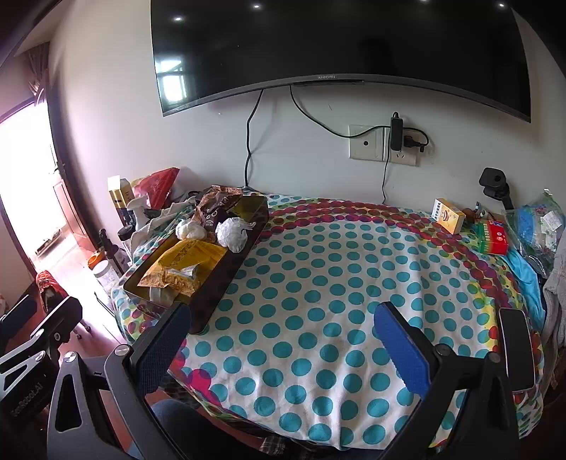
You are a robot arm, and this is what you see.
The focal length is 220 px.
Find the distance between the polka-dot table at (336, 283) and the camera.
~0.333 m.
Which is nearer to us in this shot, the brown snack bag at (216, 203) or the yellow snack bag at (184, 262)?
The yellow snack bag.
What's the depth of the yellow carton at (448, 215) in this frame?
~0.392 m.
Can you tell me which is farther away, the surface at (269, 421) or the dark tin box at (226, 280)?
The dark tin box at (226, 280).
Which of the surface at (325, 266) or the surface at (299, 109) is the shorter distance from the camera?
The surface at (325, 266).
Tell me the distance from the viewpoint to the surface at (237, 163).
~0.626 m.
Depth of the surface at (463, 267) from the viewer?
~0.307 m.
